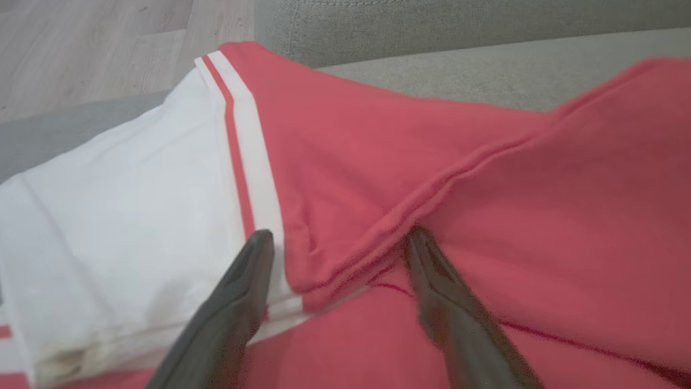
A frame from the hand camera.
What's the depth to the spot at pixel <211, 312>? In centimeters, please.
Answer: 7.3 cm
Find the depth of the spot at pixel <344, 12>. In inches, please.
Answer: 11.6 in
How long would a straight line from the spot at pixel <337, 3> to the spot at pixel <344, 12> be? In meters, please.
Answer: 0.009 m
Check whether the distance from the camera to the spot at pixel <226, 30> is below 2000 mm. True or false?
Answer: true
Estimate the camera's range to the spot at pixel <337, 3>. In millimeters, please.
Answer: 294 mm
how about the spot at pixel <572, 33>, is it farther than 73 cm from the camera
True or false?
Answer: false
